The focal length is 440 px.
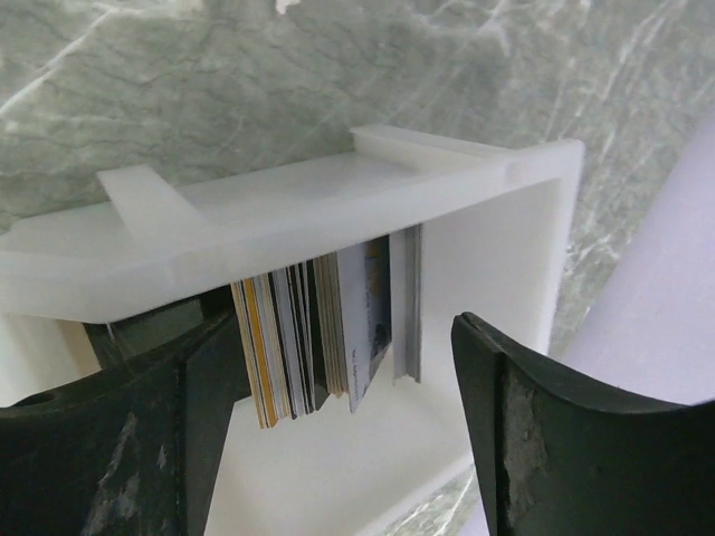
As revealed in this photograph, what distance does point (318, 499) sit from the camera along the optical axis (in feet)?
0.482

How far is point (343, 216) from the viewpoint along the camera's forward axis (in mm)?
95

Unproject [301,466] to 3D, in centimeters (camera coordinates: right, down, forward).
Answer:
(-2.3, 7.2, 15.6)

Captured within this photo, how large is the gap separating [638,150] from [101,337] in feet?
1.178

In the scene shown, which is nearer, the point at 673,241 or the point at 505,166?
the point at 505,166

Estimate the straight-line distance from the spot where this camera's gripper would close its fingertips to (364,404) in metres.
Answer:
0.053

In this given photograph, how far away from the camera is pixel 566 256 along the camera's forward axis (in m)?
0.319

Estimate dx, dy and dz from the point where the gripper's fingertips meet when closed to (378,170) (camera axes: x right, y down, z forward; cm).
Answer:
(0.7, -5.0, 0.4)

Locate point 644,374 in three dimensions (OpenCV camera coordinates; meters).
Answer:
(0.243, 0.096, 0.381)

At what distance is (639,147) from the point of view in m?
0.324

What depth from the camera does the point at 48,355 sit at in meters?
0.144

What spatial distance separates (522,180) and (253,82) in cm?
9.5

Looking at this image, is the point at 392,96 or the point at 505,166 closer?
the point at 505,166

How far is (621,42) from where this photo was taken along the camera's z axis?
0.863 ft

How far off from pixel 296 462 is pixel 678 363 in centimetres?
35.6

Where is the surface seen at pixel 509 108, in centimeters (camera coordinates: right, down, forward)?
(7.5, -8.1, 22.8)

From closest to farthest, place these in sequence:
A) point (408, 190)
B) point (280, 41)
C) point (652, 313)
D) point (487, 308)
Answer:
point (408, 190)
point (280, 41)
point (487, 308)
point (652, 313)

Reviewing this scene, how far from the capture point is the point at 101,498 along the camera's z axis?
70 mm

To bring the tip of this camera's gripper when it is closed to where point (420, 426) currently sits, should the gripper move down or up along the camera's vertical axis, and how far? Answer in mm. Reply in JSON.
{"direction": "down", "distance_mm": 48}

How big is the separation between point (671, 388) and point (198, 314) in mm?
392

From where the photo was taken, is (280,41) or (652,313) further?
(652,313)

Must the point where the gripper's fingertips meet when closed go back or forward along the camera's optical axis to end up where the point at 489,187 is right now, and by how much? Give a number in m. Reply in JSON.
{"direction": "back", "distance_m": 0.029}

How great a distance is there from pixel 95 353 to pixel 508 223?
0.150 metres

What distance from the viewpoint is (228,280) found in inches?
3.30

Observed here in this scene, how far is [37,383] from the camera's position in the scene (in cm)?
14.4

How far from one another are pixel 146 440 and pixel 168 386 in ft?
0.040

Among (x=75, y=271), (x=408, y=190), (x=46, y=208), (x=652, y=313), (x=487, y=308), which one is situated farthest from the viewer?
(x=652, y=313)
